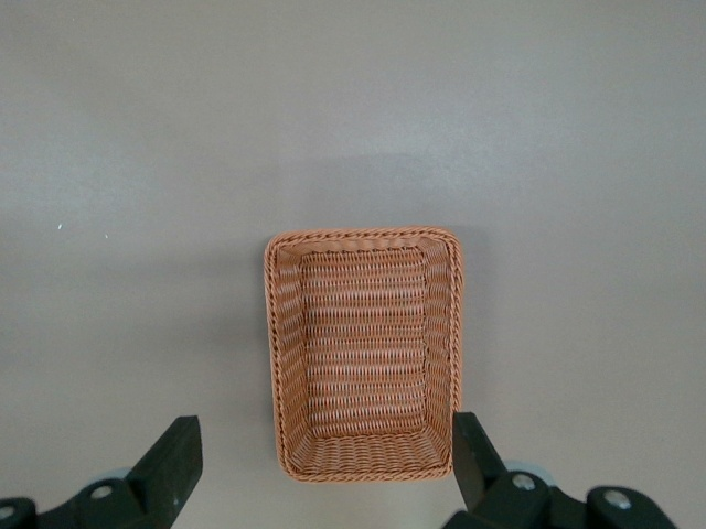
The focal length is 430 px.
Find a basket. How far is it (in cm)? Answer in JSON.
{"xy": [364, 302], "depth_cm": 58.7}
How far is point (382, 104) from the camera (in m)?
0.547
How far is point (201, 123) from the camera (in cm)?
55.5
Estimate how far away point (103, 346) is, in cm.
60.3
